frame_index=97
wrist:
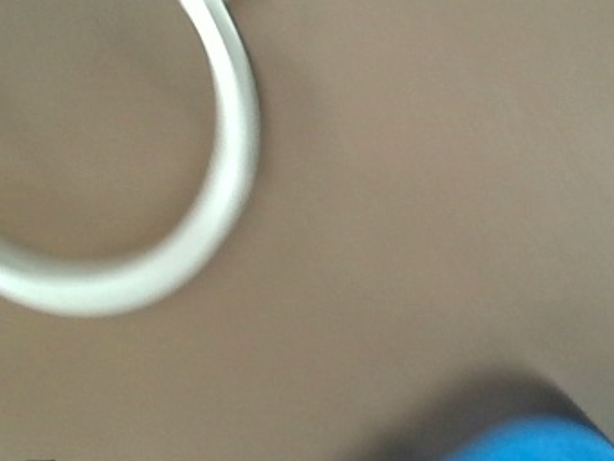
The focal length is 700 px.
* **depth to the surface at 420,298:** 0.305 meters
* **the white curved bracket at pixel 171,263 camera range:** 0.290 meters
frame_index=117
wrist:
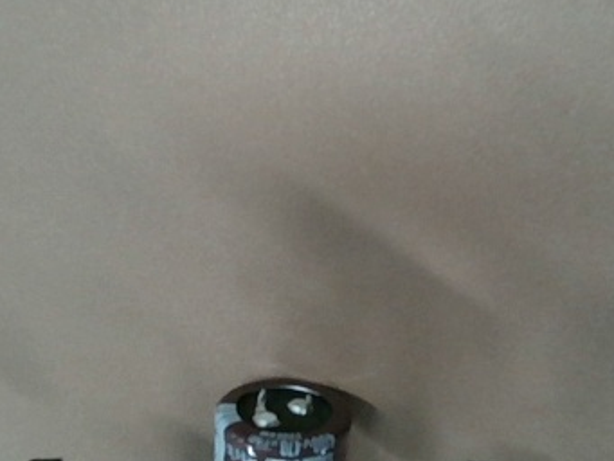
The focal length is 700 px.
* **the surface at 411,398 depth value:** 0.162 meters
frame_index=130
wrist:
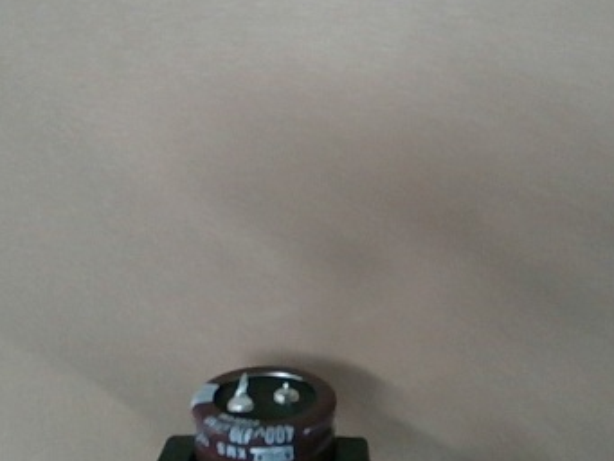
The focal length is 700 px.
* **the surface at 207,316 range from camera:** 0.177 meters
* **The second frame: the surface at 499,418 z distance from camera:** 0.159 meters
